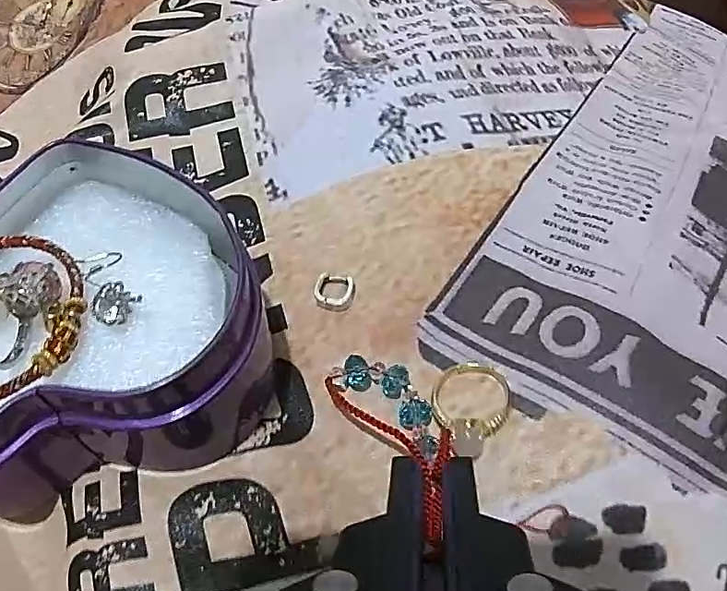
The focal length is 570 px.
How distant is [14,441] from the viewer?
103 mm

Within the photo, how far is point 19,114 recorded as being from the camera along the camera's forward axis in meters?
0.233

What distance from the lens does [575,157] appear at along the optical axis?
0.185 metres

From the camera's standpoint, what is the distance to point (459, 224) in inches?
6.63

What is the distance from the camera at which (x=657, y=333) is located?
137 millimetres

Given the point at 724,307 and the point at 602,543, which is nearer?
the point at 602,543

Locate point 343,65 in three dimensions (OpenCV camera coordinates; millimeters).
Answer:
(-10, -92, 214)

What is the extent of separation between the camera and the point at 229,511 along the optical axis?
4.55 inches

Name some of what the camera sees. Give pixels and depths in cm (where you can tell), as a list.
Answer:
- purple heart tin [85,329]: 12.2 cm
- blue-bead bracelet [391,386]
- gold ring [471,395]

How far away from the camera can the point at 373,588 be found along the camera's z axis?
80 millimetres

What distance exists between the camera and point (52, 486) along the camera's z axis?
119mm

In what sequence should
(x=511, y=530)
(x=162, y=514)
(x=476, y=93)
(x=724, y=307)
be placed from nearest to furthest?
(x=511, y=530) < (x=162, y=514) < (x=724, y=307) < (x=476, y=93)

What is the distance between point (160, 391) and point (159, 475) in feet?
0.100

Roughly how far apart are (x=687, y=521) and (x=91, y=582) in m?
0.135

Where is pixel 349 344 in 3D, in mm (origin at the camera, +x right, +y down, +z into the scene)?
(-4, 13, 147)

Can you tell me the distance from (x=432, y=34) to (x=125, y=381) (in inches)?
7.33

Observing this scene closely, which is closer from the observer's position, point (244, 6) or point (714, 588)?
point (714, 588)

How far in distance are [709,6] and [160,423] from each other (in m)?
2.124
